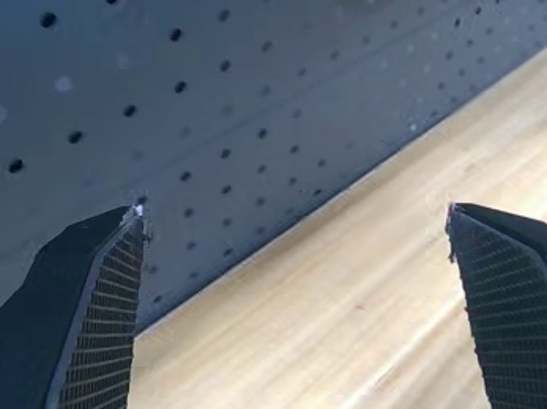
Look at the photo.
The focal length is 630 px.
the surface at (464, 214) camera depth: 10.5cm
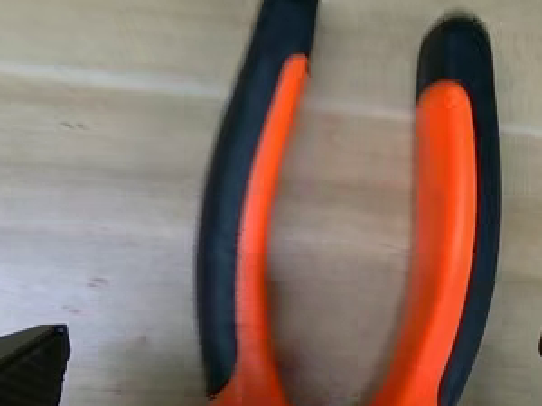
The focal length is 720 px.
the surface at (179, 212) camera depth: 14.7cm
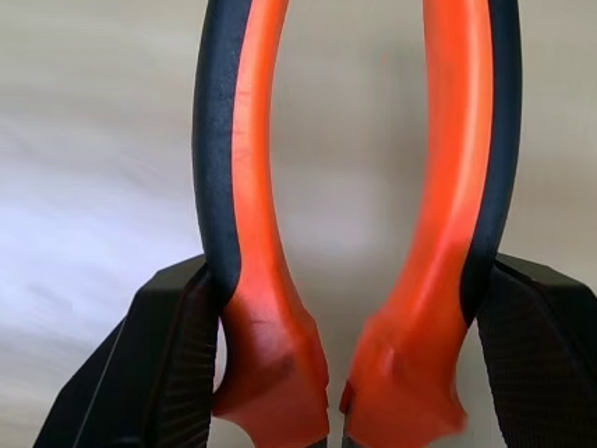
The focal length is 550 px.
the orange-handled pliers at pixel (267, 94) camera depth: 7.9cm
